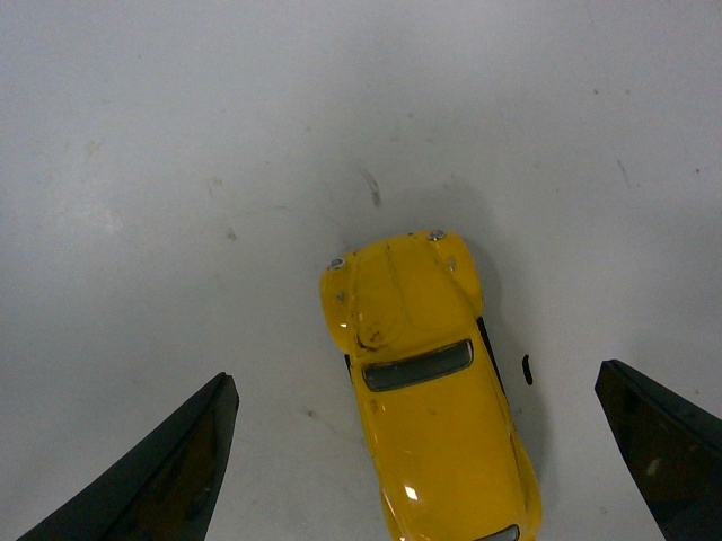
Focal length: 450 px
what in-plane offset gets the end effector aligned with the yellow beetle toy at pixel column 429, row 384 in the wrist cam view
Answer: right: 0.9 centimeters and down: 0.9 centimeters
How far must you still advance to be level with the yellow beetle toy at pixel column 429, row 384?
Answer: 0.7 centimeters
